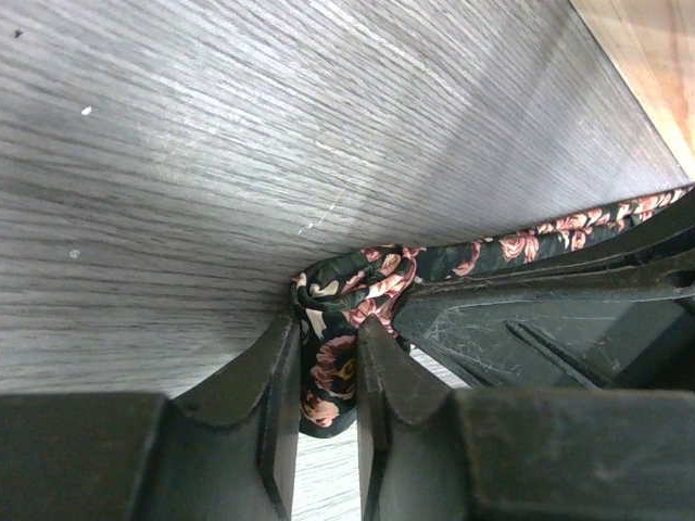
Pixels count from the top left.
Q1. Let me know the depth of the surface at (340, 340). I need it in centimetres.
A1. 13.5

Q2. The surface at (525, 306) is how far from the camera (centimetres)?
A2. 13.9

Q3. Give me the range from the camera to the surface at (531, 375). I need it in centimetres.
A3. 14.6

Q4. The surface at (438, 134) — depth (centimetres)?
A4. 16.4

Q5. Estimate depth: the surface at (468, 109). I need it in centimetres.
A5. 17.0

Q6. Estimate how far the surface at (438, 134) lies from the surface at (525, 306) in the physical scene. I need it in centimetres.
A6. 6.6

